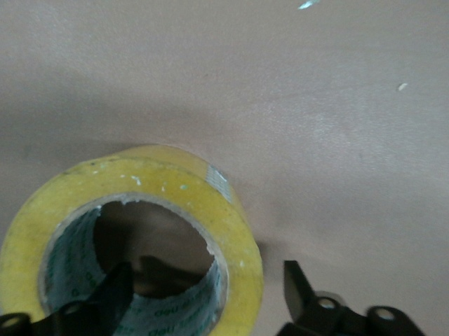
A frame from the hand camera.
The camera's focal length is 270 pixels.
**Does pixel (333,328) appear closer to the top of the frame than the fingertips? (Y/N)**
N

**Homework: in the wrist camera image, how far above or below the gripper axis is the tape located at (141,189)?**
up by 5.8 centimeters

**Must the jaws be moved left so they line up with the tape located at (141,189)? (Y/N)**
Y

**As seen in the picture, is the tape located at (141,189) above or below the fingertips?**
above

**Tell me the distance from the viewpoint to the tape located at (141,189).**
10.5 centimeters

